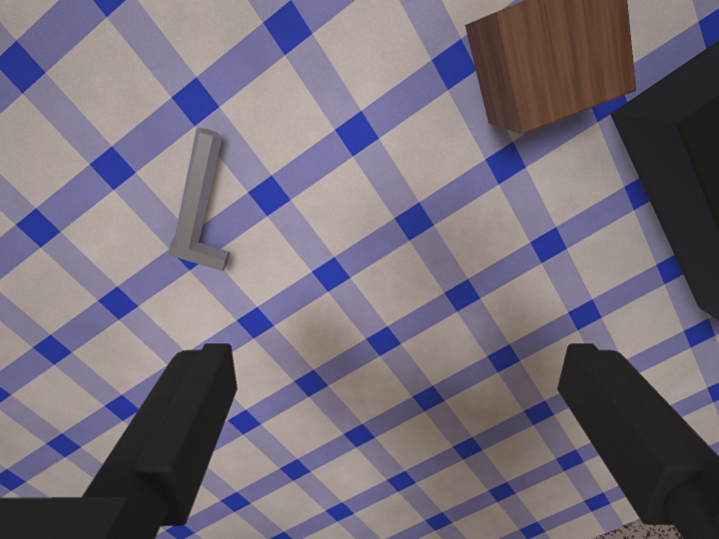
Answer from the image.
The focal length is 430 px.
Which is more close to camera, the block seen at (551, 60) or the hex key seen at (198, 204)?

the block

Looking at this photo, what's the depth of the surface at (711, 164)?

14.2 centimetres

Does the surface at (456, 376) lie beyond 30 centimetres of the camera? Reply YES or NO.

NO

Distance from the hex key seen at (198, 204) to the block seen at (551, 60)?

13.5 centimetres

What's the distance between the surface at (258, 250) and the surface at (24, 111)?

10.1 centimetres

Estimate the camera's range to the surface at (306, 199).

18.1 centimetres

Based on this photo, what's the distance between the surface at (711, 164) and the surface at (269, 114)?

15.6 centimetres

